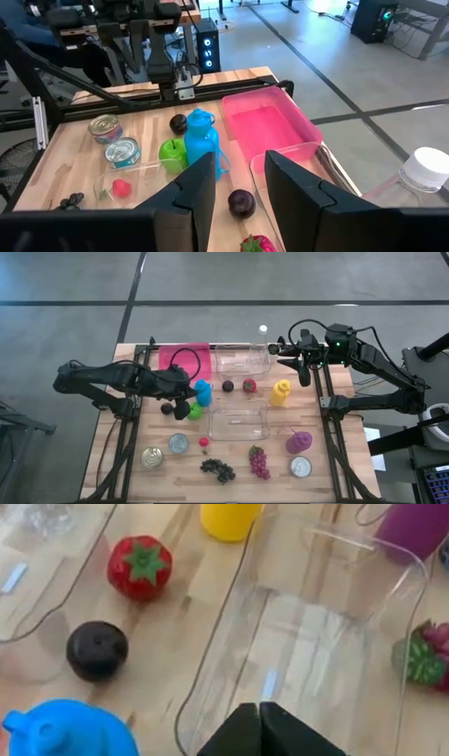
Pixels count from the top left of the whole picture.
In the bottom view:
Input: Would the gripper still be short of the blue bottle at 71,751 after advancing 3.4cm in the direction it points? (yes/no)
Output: yes
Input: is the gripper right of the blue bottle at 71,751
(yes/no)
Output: yes
